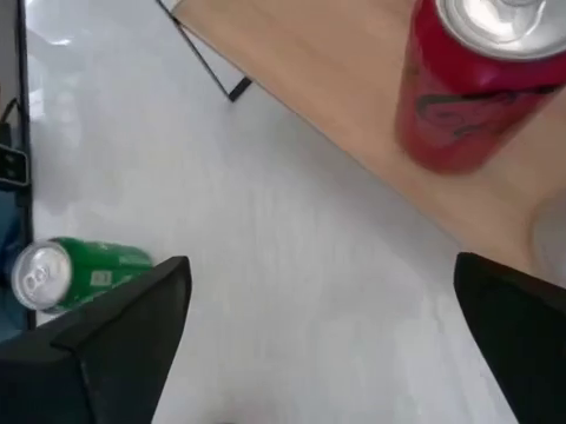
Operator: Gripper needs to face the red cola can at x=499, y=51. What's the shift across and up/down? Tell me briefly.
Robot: 6 cm right and 6 cm up should do it.
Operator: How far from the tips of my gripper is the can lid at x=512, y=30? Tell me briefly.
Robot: Looks like 10 cm.
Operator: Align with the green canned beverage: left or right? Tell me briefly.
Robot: It's left for the green canned beverage.
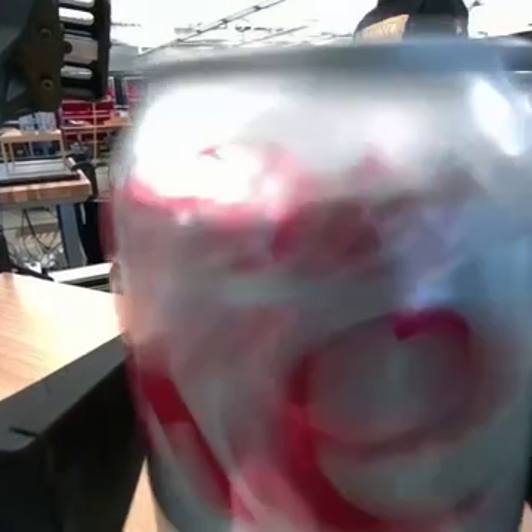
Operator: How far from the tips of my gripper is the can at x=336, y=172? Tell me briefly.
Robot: Looks like 6 cm.
